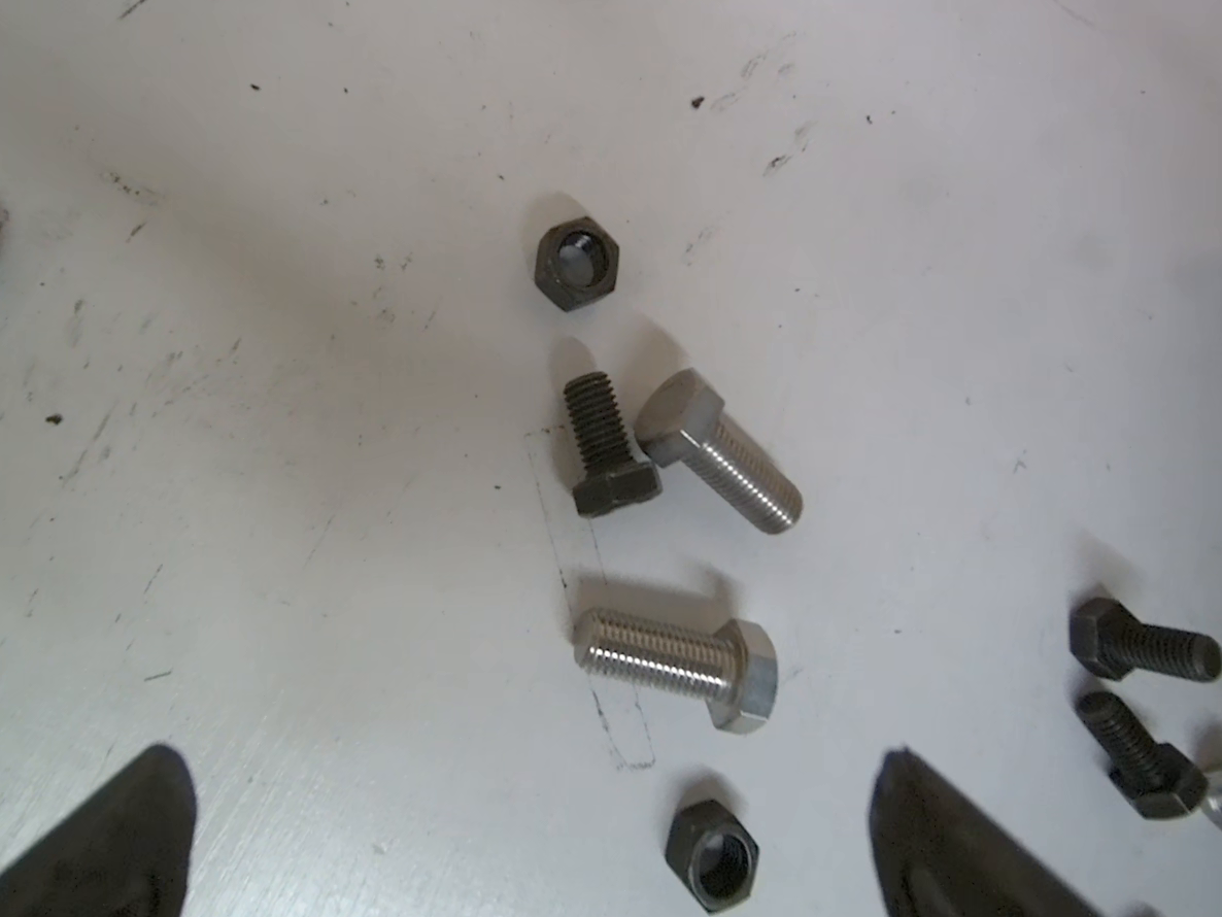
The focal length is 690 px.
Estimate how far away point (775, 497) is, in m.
0.19
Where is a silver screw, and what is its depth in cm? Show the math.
Pixel: (717, 669)
Endpoints: (578, 663), (777, 680)
Span in pixels = sqrt((777 - 578)^2 + (680 - 663)^2) = 200 px
Physical span ≈ 5.1 cm
Depth = focal length * physical span / span in pixels = 690 * 5.1 / 200 = 17.6 cm
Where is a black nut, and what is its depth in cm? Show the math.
Pixel: (711, 849)
Endpoints: (681, 880), (744, 828)
Span in pixels = sqrt((744 - 681)^2 + (880 - 828)^2) = 82 px
Physical span ≈ 2.0 cm
Depth = focal length * physical span / span in pixels = 690 * 2.0 / 82 = 16.8 cm
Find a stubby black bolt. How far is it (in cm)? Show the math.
Pixel: (621, 480)
Endpoints: (579, 377), (622, 506)
Span in pixels = sqrt((622 - 579)^2 + (506 - 377)^2) = 136 px
Physical span ≈ 3.3 cm
Depth = focal length * physical span / span in pixels = 690 * 3.3 / 136 = 16.7 cm
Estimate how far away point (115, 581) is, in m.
0.16
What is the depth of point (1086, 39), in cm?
26.6
